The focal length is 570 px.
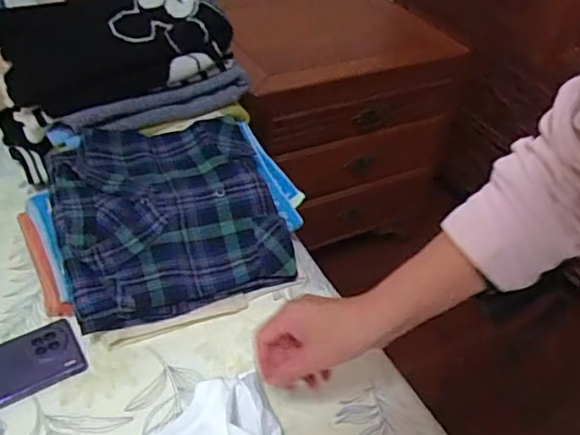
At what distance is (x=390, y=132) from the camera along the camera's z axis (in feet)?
4.382

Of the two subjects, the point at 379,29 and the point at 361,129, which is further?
the point at 379,29

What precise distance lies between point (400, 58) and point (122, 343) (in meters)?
0.967

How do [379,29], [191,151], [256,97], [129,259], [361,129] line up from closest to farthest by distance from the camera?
[129,259], [191,151], [256,97], [361,129], [379,29]

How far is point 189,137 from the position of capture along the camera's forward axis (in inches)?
32.12

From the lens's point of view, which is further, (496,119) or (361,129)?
(496,119)

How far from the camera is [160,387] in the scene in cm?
60.7

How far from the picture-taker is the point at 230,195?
0.744m

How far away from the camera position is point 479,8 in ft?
4.668

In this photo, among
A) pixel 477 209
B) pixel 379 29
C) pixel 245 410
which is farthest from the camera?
pixel 379 29

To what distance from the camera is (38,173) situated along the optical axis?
84.3 cm

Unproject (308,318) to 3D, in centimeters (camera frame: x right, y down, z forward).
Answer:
(1.6, 8.8, 49.3)

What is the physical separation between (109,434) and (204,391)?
0.329 feet

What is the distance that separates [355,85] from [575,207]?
32.95 inches

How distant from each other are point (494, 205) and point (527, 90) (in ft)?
3.887

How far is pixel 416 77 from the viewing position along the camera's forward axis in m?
1.276

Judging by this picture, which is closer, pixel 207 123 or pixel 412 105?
pixel 207 123

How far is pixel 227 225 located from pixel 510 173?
1.238ft

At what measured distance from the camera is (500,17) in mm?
1387

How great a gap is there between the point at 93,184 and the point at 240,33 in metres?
0.882

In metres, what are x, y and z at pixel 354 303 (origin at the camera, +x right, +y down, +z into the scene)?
(0.054, 0.072, 0.475)

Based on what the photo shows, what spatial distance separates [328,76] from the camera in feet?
3.773

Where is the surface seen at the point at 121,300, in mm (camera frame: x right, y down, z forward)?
(-183, 91, 619)
